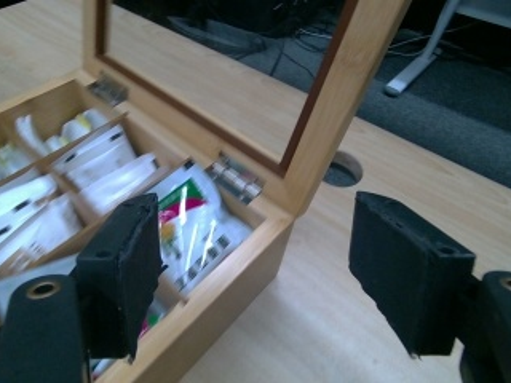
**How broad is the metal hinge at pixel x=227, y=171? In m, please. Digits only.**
0.018

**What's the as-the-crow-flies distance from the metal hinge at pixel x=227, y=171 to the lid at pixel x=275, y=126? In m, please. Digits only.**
0.164

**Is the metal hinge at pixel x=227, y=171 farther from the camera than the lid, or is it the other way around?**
lid

